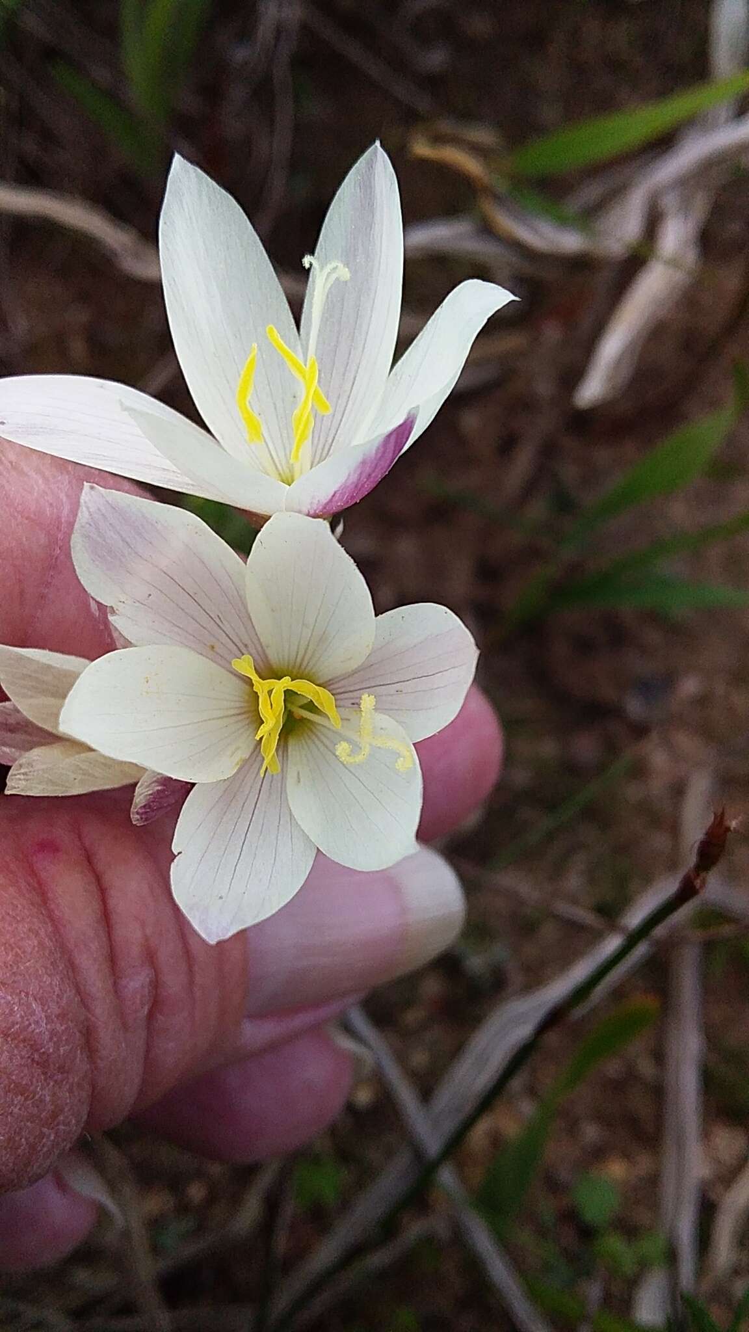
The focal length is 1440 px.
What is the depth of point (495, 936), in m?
0.24
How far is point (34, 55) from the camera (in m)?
0.25
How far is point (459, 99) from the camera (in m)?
0.27
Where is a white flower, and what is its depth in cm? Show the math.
Pixel: (261, 698)
Edge pixels: (93, 486), (378, 866)
Apparent size = √((378 − 93)² + (866 − 486)²) = 475 px
True size ≈ 4.3 cm
Depth = focal length × true size / apparent size = 1440 × 4.3 / 475 = 13.0 cm
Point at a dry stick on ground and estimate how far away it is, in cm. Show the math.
Pixel: (681, 1100)
Edge pixels: (665, 1324), (701, 769)
Apparent size = √((701 − 665)² + (1324 − 769)²) = 556 px
True size ≈ 8.4 cm
Depth = focal length × true size / apparent size = 1440 × 8.4 / 556 = 21.8 cm
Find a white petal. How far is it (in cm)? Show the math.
Pixel: (357, 301)
Edge pixels: (326, 456), (376, 144)
Apparent size = √((376 − 326)² + (456 − 144)²) = 316 px
True size ≈ 3.0 cm
Depth = focal length × true size / apparent size = 1440 × 3.0 / 316 = 13.7 cm
